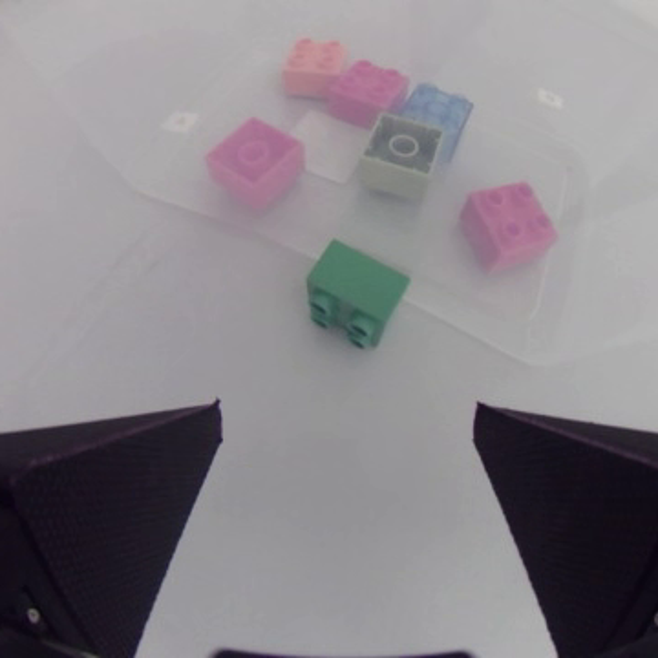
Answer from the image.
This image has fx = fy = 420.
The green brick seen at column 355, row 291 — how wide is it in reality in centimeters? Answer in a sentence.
The width of the green brick seen at column 355, row 291 is 3.2 cm.

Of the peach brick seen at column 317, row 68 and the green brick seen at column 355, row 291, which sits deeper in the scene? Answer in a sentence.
Between the peach brick seen at column 317, row 68 and the green brick seen at column 355, row 291, the more distant from the lens is the peach brick.

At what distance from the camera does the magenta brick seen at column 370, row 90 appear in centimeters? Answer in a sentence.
As far as I can tell, the magenta brick seen at column 370, row 90 is 19.0 cm from the camera.

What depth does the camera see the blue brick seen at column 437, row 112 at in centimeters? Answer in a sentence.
From the lens, the blue brick seen at column 437, row 112 is about 18.6 cm away.

